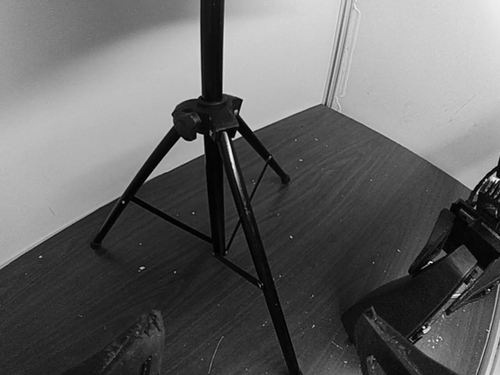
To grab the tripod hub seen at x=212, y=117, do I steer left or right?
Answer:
left
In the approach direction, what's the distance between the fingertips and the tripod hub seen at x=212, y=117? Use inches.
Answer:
6.0 in
